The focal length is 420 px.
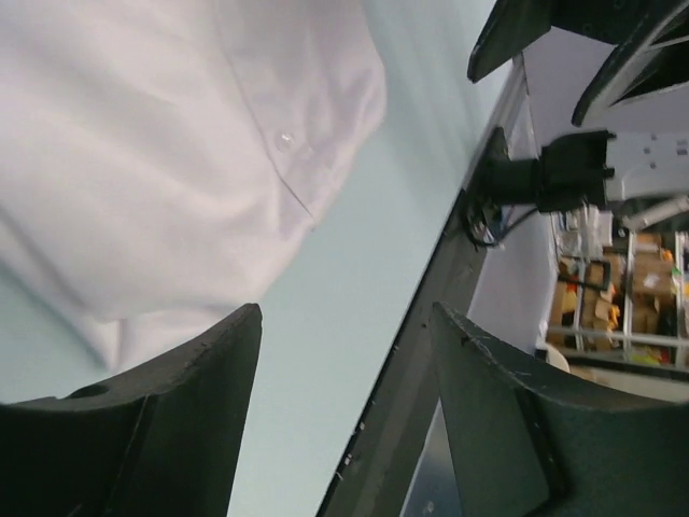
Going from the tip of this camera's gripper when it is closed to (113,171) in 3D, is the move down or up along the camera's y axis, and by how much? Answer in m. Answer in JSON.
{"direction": "up", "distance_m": 0.052}

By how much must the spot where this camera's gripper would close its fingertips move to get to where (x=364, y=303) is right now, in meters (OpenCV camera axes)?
(0.015, 0.016, 0.195)

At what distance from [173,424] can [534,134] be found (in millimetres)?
878

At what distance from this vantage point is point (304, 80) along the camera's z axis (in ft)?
0.793

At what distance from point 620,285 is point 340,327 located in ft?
14.747

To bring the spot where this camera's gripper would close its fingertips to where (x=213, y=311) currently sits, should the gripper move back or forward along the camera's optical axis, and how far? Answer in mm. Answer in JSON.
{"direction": "forward", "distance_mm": 52}

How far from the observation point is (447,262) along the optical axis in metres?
0.477

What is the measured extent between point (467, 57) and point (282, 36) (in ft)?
1.207

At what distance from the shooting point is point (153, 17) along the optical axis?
170 millimetres

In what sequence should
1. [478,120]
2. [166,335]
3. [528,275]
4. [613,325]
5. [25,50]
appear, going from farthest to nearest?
[613,325] → [528,275] → [478,120] → [166,335] → [25,50]

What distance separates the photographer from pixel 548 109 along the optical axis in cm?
77.5

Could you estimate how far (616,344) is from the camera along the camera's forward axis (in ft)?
12.715

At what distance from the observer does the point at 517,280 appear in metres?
0.734

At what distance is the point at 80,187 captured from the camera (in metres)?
0.151

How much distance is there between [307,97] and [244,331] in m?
0.163

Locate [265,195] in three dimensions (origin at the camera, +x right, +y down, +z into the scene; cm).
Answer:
(-4.2, -3.3, 21.1)

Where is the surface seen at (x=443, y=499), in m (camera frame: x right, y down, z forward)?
(0.110, 0.275, 0.484)

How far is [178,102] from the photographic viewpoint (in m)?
0.179

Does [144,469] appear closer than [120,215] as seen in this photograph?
Yes

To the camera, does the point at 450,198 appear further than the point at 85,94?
Yes

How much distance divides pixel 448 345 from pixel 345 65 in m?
0.215

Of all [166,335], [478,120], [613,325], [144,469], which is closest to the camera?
[144,469]

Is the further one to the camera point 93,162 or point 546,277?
point 546,277

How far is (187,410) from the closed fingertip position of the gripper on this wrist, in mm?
74

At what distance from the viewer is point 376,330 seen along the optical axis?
36.2 cm

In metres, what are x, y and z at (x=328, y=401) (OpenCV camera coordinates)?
(-0.014, 0.103, 0.310)

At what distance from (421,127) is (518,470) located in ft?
1.277
